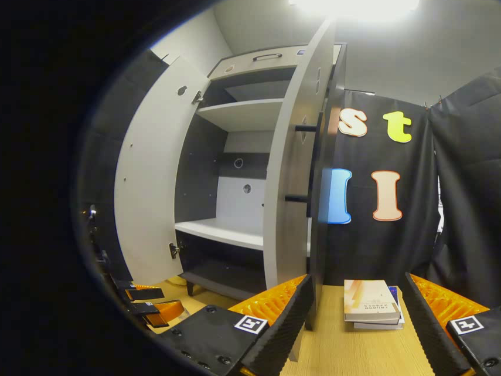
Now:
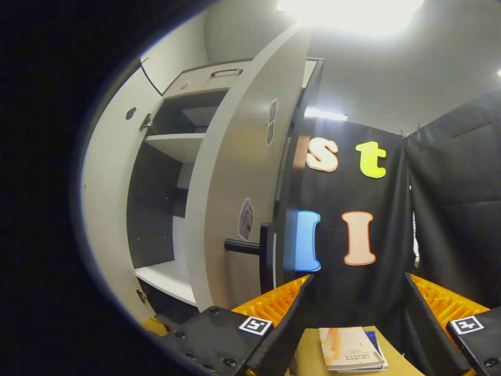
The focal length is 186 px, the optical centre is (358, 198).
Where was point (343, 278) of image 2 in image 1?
[371, 232]
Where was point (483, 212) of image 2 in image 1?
[497, 169]
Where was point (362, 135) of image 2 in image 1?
[388, 106]
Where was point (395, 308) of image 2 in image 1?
[420, 266]
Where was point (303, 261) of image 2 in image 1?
[335, 214]
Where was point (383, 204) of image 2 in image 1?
[409, 165]
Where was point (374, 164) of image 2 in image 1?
[400, 130]
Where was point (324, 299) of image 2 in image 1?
[353, 252]
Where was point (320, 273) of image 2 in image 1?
[351, 225]
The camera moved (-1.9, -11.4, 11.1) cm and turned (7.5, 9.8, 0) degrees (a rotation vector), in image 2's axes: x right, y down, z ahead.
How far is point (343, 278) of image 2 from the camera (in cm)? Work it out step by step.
In image 1: (371, 232)
Lens distortion: too large to triangulate
Depth ≈ 86.0 cm
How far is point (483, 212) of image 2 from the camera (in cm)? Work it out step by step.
In image 1: (497, 169)
Lens distortion: too large to triangulate
Depth ≈ 63.5 cm
